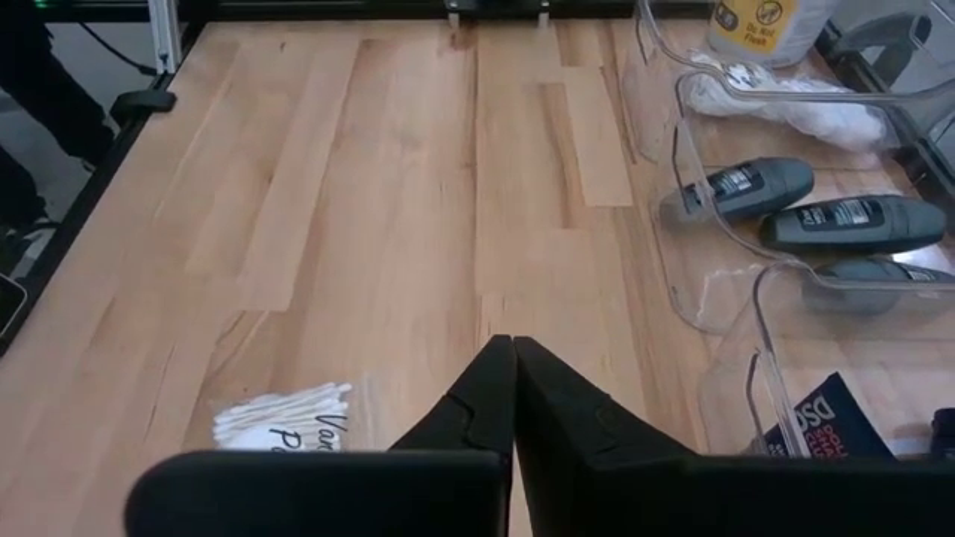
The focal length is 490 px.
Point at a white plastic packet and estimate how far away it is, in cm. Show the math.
Location: (296, 422)
Opposite edges: (213, 422), (346, 416)
Span in pixels = √((346 - 213)² + (422 - 416)²) = 133 px
Actual span ≈ 8.0 cm
Depth = focal length × actual span / span in pixels = 490 × 8.0 / 133 = 29.5 cm
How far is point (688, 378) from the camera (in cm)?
32.4
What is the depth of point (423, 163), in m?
0.442
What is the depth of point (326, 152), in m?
0.452
